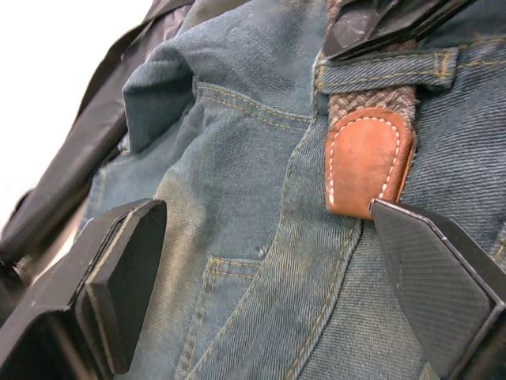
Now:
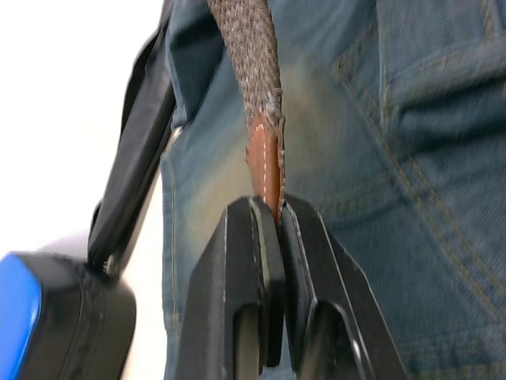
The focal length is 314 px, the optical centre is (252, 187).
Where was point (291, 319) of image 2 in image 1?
on the gripper
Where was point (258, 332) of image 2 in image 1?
on the gripper
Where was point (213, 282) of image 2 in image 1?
on the gripper
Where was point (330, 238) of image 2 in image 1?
on the gripper
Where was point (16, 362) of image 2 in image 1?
out of view
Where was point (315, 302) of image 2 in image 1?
on the gripper
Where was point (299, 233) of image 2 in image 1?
on the gripper
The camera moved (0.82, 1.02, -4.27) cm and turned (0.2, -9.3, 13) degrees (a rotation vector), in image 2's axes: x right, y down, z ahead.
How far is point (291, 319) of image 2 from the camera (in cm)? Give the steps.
Same point in image 1: it moves with the camera, so can't triangulate
Depth by eye ≈ 6.5 cm
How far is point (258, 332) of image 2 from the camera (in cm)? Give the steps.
Same point in image 1: it moves with the camera, so can't triangulate
Depth by eye ≈ 6.0 cm
